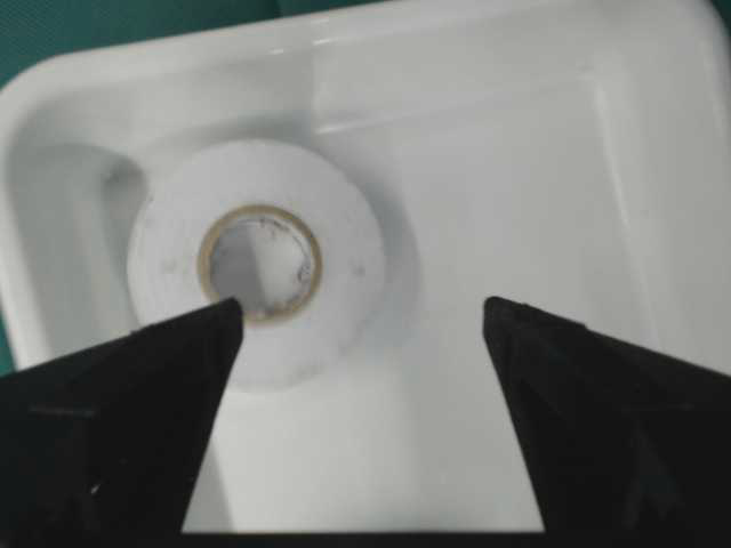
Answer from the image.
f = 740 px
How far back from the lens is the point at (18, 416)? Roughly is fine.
Depth: 9 centimetres.
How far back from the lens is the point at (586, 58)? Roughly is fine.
Depth: 25 centimetres.
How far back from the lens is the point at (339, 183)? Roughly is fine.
Depth: 23 centimetres.
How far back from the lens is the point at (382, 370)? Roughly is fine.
Depth: 25 centimetres.
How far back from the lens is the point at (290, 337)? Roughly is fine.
Depth: 22 centimetres.
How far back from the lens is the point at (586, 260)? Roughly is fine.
Depth: 26 centimetres.
